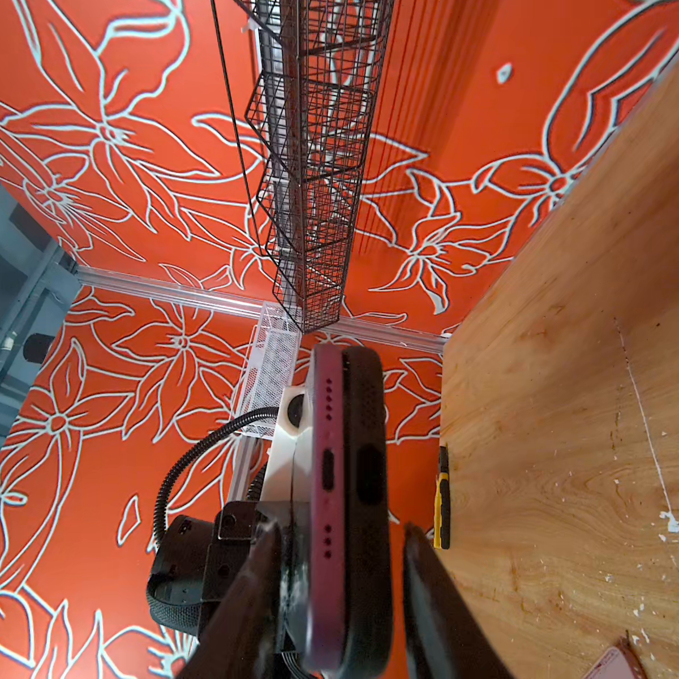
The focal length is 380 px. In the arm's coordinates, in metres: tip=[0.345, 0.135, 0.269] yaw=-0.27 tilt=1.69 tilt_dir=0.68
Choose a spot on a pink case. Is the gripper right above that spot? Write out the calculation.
Pink case: pixel (326, 635)
Where the gripper would land: right of the picture
Offset right in the picture ≈ -0.008 m
Offset up in the picture ≈ -0.019 m
Picture right, in the arm's axes = (cos(yaw), sin(yaw)) = (cos(-0.27), sin(-0.27)) = (0.964, -0.267)
Picture up, in the arm's axes = (-sin(yaw), cos(yaw)) = (0.267, 0.964)
Move = offset right × picture right + offset up × picture up = -0.008 × (0.964, -0.267) + (-0.019) × (0.267, 0.964) = (-0.013, -0.016) m
Target = tip + move = (0.345, 0.135) + (-0.013, -0.016) = (0.332, 0.119) m
Distance to move = √((-0.013)² + (-0.016)²) = 0.021 m
Lined up (within 0.02 m)? 0.021 ≥ 0.02, so no
